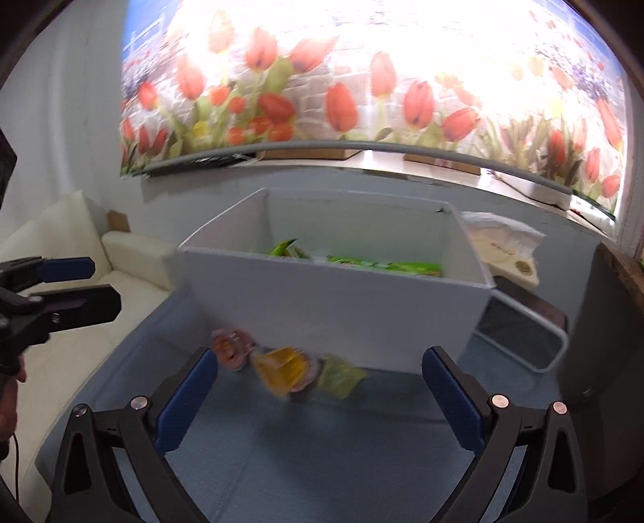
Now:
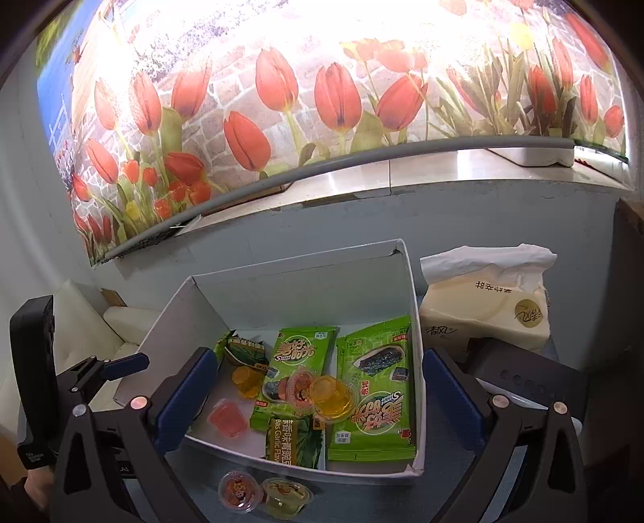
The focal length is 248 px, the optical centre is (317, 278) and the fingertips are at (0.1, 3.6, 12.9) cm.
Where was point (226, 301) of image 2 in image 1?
[291, 218]
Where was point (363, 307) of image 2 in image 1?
[403, 249]
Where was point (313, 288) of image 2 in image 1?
[372, 223]
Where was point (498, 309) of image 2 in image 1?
[504, 260]
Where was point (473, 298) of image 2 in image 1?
[489, 251]
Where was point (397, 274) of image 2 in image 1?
[438, 230]
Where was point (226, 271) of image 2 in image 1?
[306, 190]
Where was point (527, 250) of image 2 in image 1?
[527, 227]
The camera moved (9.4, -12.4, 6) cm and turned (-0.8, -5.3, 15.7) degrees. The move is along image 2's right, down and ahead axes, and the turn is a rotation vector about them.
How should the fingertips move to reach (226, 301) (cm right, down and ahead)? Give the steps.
In image 1: (291, 218)
Lens distortion: small
Without the rotation = (291, 218) rotated by (0.8, 5.3, -15.7) degrees = (298, 221)
Shift in y = 221 - 301 = -80 px
Pixels from centre = 221 - 278 = -57 px
Depth = (focal length * move down - pixels from centre * move ahead) / shift = (248 * (-12.4) - (-57) * 6) / (-80) = (-3075.2 - (-342)) / (-80) = -2733.2 / (-80) = 34.2 cm
Right of the camera ≈ -13.2 cm
Down from the camera ≈ 3.3 cm
From the fingertips = (right, down, depth) - fingertips = (-13.2, 3.3, 34.2) - (0.1, 3.6, 12.9) = (-13.3, -0.3, 21.3) cm
Would closing now pinch that exact spot? no
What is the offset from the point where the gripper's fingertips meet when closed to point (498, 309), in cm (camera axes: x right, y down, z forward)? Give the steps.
In image 1: (504, 260)
Lens distortion: too large to triangulate
Depth ≈ 17.6 cm
Right of the camera ≈ 16.1 cm
Down from the camera ≈ 2.8 cm
From the fingertips = (right, down, depth) - fingertips = (16.1, 2.8, 17.6) - (0.1, 3.6, 12.9) = (16.0, -0.8, 4.7) cm
Would closing now pinch that exact spot? no
